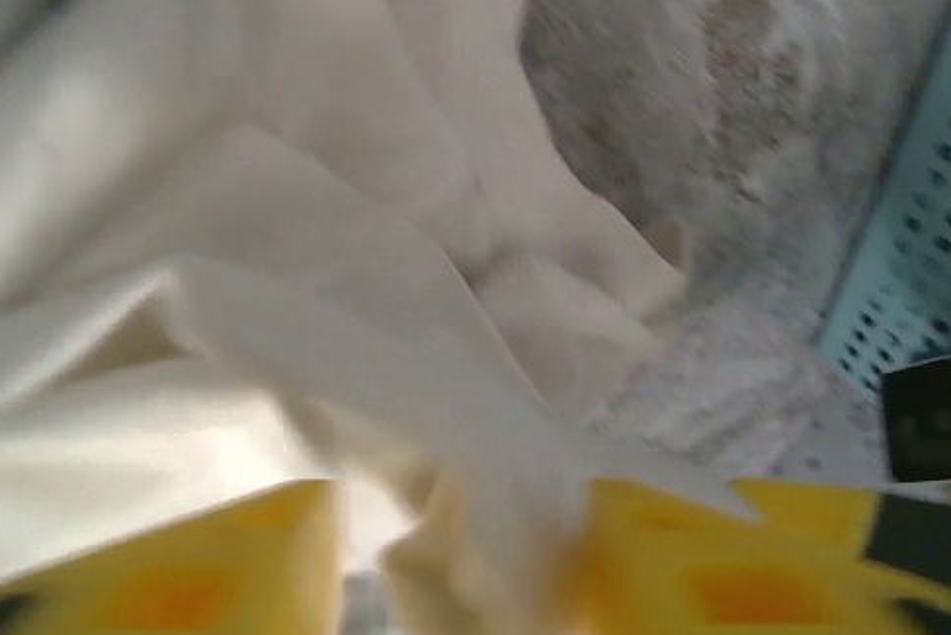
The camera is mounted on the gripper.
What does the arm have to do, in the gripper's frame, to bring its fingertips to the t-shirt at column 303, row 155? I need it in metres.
For the tool tip to get to the t-shirt at column 303, row 155, move it 0.028m to the left, 0.026m up and 0.060m forward.

